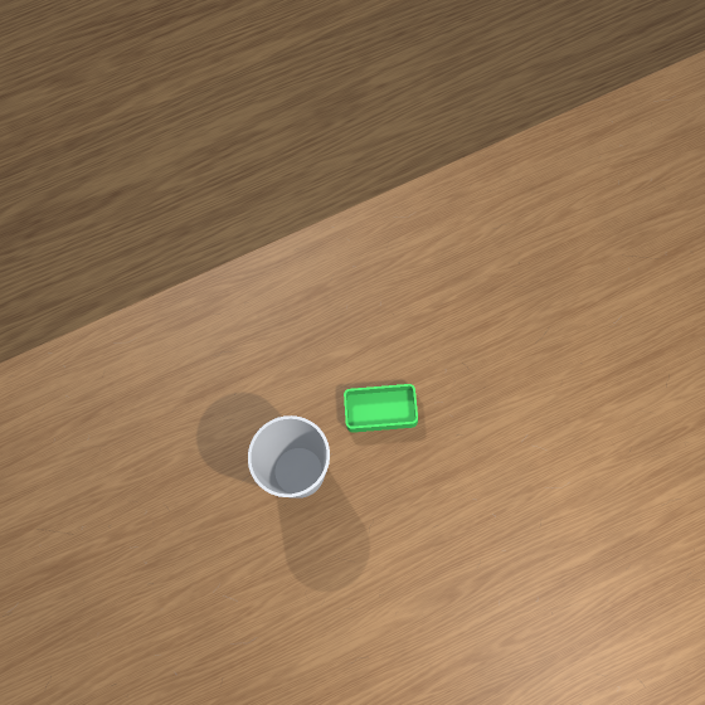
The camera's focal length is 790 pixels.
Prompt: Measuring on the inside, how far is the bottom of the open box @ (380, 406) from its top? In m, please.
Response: 0.015 m

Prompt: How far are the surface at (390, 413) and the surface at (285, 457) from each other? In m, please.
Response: 0.120 m

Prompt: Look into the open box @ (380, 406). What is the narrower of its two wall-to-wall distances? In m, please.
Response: 0.038 m

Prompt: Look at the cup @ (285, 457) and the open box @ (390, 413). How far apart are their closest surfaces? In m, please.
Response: 0.037 m

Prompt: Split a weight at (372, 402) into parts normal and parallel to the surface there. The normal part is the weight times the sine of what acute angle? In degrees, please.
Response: 90°

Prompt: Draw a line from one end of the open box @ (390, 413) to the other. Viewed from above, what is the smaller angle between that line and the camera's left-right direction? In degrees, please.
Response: 4°

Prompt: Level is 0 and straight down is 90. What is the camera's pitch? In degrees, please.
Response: 70°

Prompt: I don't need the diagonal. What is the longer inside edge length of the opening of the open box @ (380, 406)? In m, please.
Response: 0.070 m

